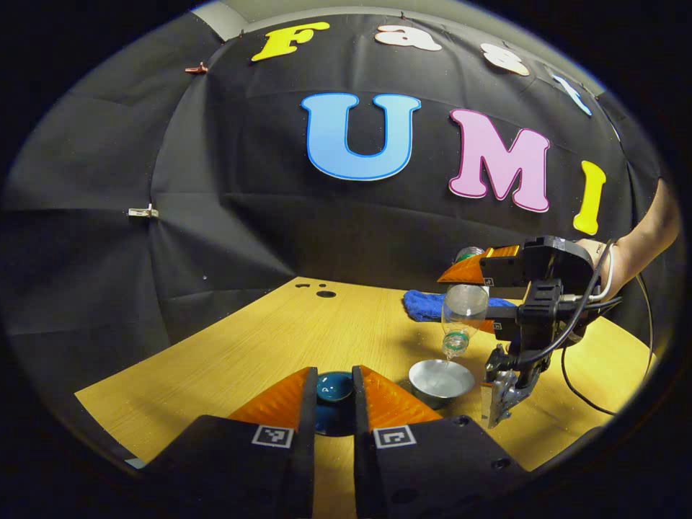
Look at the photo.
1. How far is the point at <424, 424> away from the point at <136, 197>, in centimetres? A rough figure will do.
About 75 cm apart.
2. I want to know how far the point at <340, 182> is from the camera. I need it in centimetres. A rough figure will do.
It's about 60 cm away.
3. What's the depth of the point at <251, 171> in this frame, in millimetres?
626 mm, roughly.
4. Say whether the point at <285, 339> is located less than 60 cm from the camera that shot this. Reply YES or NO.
YES.
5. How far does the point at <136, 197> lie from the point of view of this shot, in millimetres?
It's 415 mm away.
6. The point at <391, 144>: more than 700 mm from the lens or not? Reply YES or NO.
NO.
